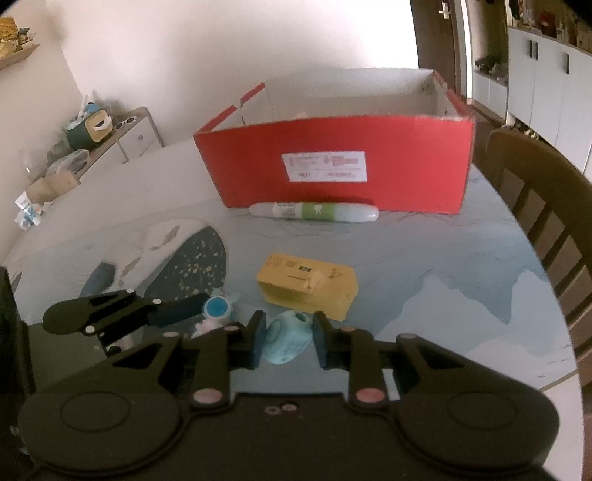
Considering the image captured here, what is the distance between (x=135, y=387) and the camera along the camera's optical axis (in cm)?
5.7

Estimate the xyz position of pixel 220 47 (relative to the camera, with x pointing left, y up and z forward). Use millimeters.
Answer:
(289, 837, 876)

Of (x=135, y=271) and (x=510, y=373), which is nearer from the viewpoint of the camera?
(x=510, y=373)

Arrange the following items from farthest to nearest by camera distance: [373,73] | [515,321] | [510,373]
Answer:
[373,73], [515,321], [510,373]

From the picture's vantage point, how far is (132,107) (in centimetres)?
103.6

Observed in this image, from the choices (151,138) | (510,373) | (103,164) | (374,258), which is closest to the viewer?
(510,373)

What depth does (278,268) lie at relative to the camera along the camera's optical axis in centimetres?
20.7

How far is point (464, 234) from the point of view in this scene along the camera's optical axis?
0.220 metres

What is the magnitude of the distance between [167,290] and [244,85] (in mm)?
1060

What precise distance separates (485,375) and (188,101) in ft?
4.356

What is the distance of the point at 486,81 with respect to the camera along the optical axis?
64.02 inches

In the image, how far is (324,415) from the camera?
55 mm

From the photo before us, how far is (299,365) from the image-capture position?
7.12 inches

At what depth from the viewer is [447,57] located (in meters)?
1.858

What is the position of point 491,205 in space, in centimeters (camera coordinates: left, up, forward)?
(-21.4, 5.0, 23.5)

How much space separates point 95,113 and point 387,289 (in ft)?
4.042

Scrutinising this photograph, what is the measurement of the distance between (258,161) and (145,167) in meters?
0.427

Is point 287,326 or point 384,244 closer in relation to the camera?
point 287,326

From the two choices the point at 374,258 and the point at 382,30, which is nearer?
the point at 374,258

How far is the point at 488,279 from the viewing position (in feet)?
0.602

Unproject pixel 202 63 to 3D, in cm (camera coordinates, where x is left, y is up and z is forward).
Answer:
(37.1, 79.7, 92.1)

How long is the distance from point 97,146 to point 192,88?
0.482 m

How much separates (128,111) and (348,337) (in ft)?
4.717
